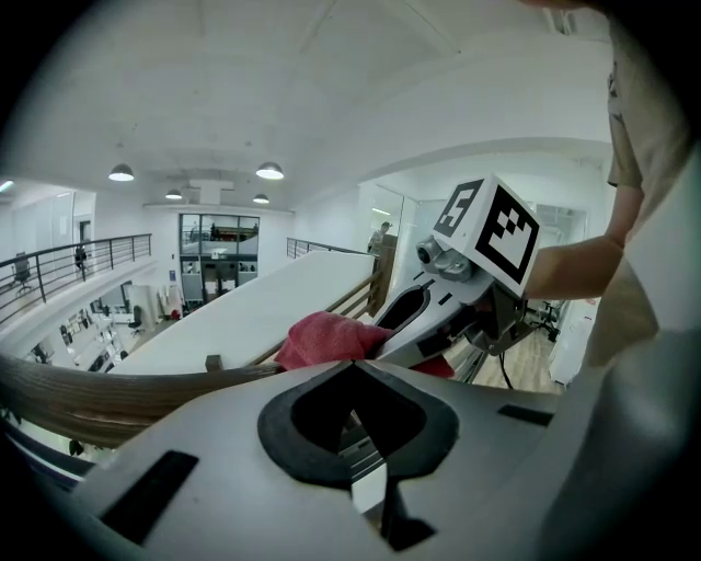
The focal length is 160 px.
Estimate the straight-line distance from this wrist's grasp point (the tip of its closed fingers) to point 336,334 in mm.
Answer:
40

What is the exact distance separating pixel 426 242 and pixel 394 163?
225.9 cm

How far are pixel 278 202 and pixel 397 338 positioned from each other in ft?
24.269

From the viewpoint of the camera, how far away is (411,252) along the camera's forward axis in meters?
4.042

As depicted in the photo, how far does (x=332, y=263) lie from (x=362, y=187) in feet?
6.223

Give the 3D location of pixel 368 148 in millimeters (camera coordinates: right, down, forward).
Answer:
(238, -2028, 2153)

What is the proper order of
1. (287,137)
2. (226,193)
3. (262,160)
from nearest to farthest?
(287,137)
(262,160)
(226,193)

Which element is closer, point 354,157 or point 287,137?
point 354,157

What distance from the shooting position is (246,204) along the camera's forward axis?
18.068 ft

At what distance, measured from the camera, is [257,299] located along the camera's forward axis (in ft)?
5.072

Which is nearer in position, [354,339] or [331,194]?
[354,339]

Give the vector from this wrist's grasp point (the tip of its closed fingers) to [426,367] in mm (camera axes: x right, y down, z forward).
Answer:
(61, 29, 28)

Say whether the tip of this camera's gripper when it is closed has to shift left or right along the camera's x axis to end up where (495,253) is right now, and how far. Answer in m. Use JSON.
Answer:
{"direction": "right", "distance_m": 0.087}

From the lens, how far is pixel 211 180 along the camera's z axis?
3755 millimetres

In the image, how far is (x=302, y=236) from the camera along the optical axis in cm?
576.8

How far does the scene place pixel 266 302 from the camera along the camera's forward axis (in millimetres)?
1597

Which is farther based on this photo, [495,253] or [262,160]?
[262,160]

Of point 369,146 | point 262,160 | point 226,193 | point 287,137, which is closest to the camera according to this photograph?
point 369,146

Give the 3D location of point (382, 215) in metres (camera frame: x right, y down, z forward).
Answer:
(0.675, -1.473, 3.590)

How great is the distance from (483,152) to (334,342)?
6.599 ft

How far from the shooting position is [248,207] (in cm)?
561.1

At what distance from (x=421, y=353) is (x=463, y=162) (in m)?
4.242

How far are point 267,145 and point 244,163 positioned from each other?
1.471 m

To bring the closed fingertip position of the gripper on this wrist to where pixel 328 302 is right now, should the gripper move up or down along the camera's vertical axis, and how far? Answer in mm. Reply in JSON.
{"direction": "down", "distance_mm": 222}

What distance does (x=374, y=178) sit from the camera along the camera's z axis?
7.851 feet

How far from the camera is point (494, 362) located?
167.5 cm

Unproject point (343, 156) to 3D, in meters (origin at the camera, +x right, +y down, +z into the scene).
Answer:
(-0.184, -2.364, 2.725)
